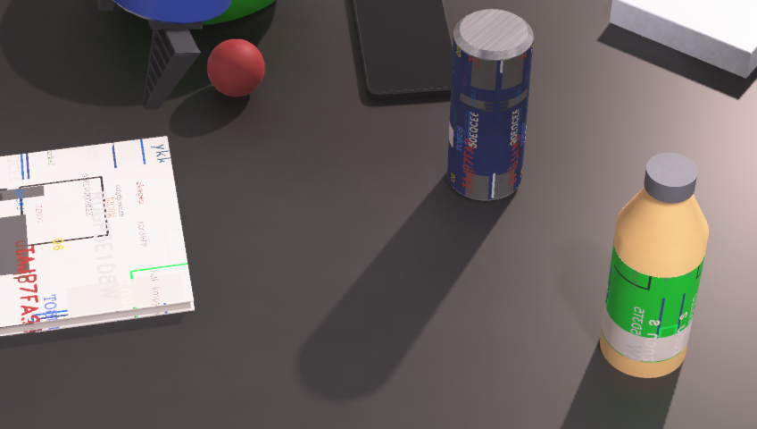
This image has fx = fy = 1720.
Input: Which is farther from the spot the photo was taken from, the bottle near (655, 271) or the ball near (236, 67)?
(A) the ball (B) the bottle
Output: A
Input: The ball near (236, 67) less wide than 2 centimetres?
(A) No (B) Yes
Output: A
Input: Can you estimate how wide the can near (488, 104) actually is?
(A) 5.1 centimetres (B) 2.0 centimetres (C) 3.2 centimetres
Output: A
Input: need width of the bottle near (655, 271)
(A) 28.6 centimetres (B) 16.5 centimetres (C) 9.5 centimetres (D) 5.5 centimetres
Output: D
